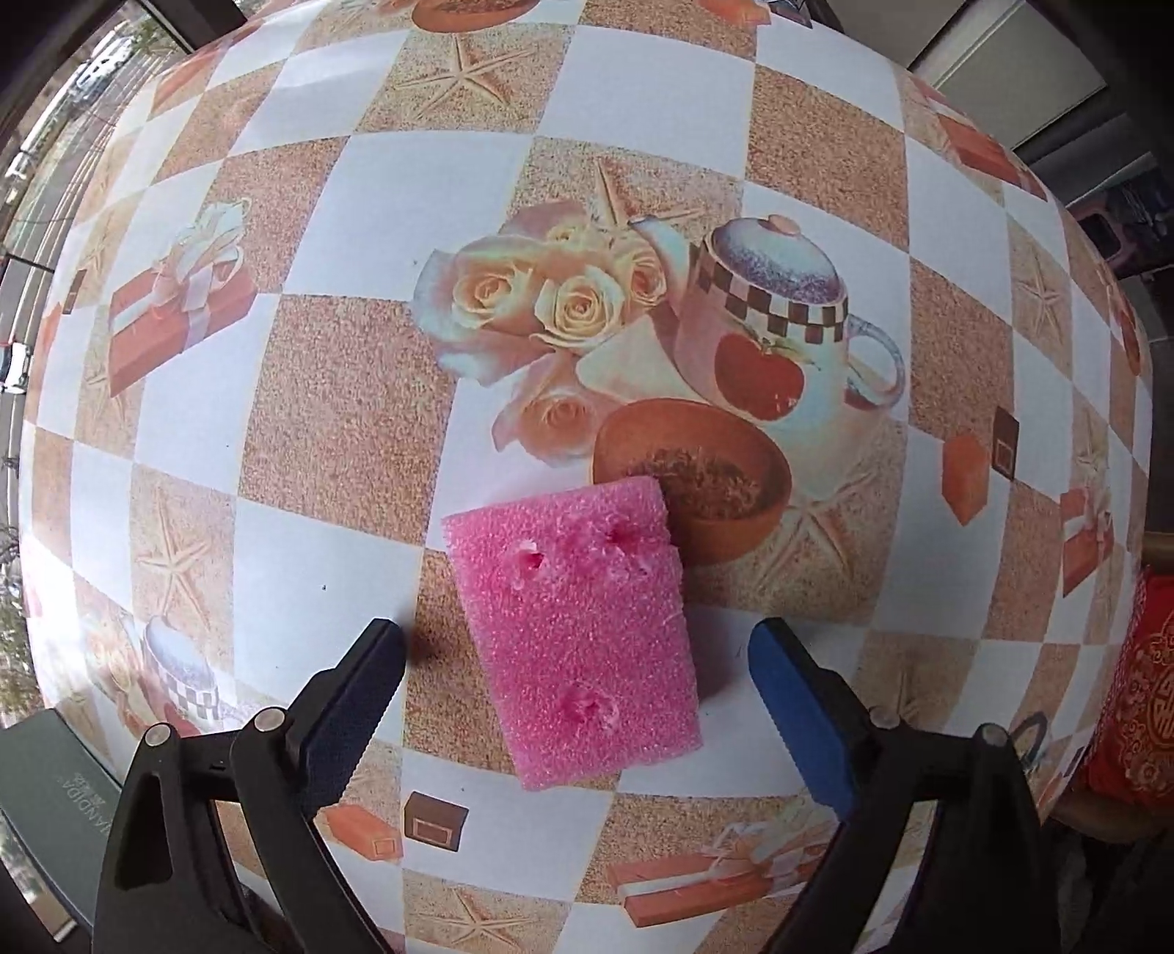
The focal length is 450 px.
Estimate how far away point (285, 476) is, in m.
0.11
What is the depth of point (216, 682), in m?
0.11
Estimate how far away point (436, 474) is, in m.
0.11
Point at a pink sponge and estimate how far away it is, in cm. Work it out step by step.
Position in the image: (577, 638)
Endpoints: (479, 658), (683, 606)
Span in the image = √((683 - 479)² + (658 - 606)²) = 211 px
True span ≈ 4.5 cm
Depth = focal length · true span / span in the image = 450 · 4.5 / 211 = 9.6 cm
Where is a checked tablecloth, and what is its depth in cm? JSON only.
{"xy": [352, 410], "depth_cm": 10.8}
